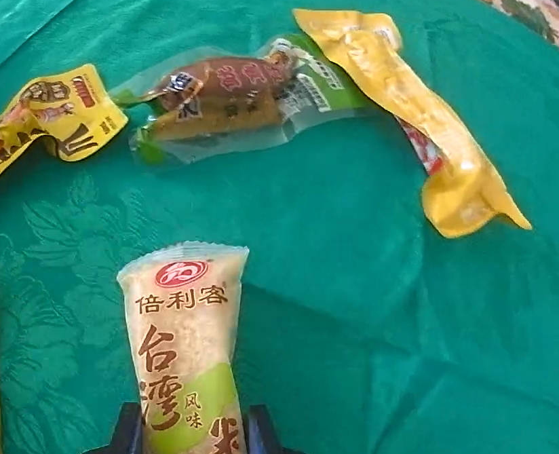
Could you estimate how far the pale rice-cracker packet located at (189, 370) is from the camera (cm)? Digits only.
10.9
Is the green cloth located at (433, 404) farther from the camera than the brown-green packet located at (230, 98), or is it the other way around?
brown-green packet
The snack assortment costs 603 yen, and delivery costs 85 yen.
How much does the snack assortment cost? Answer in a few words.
603 yen
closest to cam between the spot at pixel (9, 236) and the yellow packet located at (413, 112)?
spot at pixel (9, 236)
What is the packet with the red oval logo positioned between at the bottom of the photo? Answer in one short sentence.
The packet is between the dark gripper jaws.
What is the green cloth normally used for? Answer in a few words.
Covering a table
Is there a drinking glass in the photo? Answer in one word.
No
